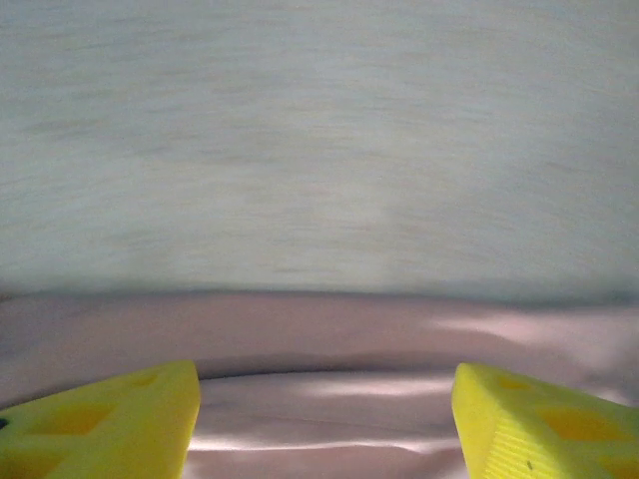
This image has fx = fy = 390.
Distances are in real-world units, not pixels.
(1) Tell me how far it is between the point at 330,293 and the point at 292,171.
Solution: Approximately 8.2 cm
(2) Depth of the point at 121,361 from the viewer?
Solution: Approximately 20.6 cm
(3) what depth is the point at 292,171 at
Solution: Approximately 24.3 cm
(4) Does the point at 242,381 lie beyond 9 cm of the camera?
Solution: Yes
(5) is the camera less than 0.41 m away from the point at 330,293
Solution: Yes
